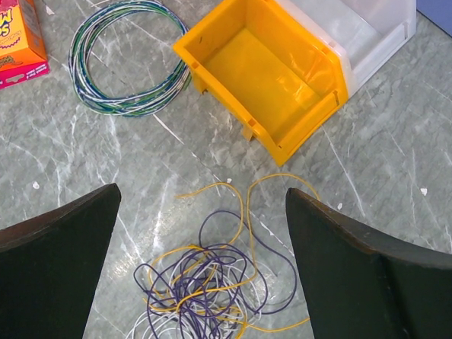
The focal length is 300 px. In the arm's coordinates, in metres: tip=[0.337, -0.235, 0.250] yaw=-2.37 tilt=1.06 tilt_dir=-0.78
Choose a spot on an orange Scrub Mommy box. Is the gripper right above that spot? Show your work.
Orange Scrub Mommy box: pixel (8, 38)
Spot straight below the gripper: (217, 204)
Error right in the image ~ -0.269 m
Error up in the image ~ 0.209 m
Image right, in the arm's axes = (cos(yaw), sin(yaw)) = (cos(-2.37), sin(-2.37)) = (-0.717, -0.697)
Image up, in the arm's axes = (-sin(yaw), cos(yaw)) = (0.697, -0.717)
Move = error right * image right + error up * image up = -0.269 * (-0.717, -0.697) + 0.209 * (0.697, -0.717) = (0.339, 0.038) m
Goal = tip + move = (0.337, -0.235) + (0.339, 0.038) = (0.676, -0.197) m
Distance to move = sqrt(0.339**2 + 0.038**2) = 0.341 m
Lined up (within 0.02 m)? 0.341 >= 0.02, so no
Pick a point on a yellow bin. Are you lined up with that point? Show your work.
Yellow bin: pixel (263, 72)
Spot straight below the gripper: (217, 204)
Error right in the image ~ 0.061 m
Error up in the image ~ 0.175 m
Image right, in the arm's axes = (cos(yaw), sin(yaw)) = (cos(-2.37), sin(-2.37)) = (-0.717, -0.697)
Image up, in the arm's axes = (-sin(yaw), cos(yaw)) = (0.697, -0.717)
Move = error right * image right + error up * image up = 0.061 * (-0.717, -0.697) + 0.175 * (0.697, -0.717) = (0.078, -0.168) m
Goal = tip + move = (0.337, -0.235) + (0.078, -0.168) = (0.415, -0.403) m
Distance to move = sqrt(0.078**2 + (-0.168)**2) = 0.185 m
Lined up (within 0.02 m)? 0.185 >= 0.02, so no
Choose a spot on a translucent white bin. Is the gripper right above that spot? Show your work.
Translucent white bin: pixel (351, 19)
Spot straight below the gripper: (217, 204)
Error right in the image ~ 0.181 m
Error up in the image ~ 0.249 m
Image right, in the arm's axes = (cos(yaw), sin(yaw)) = (cos(-2.37), sin(-2.37)) = (-0.717, -0.697)
Image up, in the arm's axes = (-sin(yaw), cos(yaw)) = (0.697, -0.717)
Move = error right * image right + error up * image up = 0.181 * (-0.717, -0.697) + 0.249 * (0.697, -0.717) = (0.044, -0.305) m
Goal = tip + move = (0.337, -0.235) + (0.044, -0.305) = (0.381, -0.540) m
Distance to move = sqrt(0.044**2 + (-0.305)**2) = 0.308 m
Lined up (within 0.02 m)? 0.308 >= 0.02, so no
